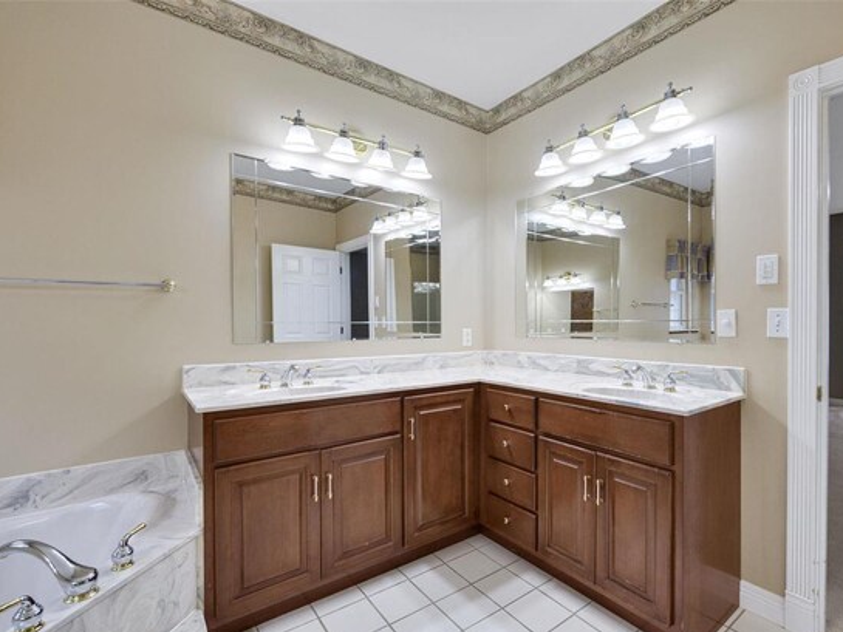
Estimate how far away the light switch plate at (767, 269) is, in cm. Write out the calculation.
Edges: (767, 254), (767, 285)
True size ≈ 12.7 cm
Size in pixels = 285 − 254 = 31 px
Focal length ≈ 430 px
Depth = focal length × true size / size in pixels = 430 × 12.7 / 31 = 176.2 cm
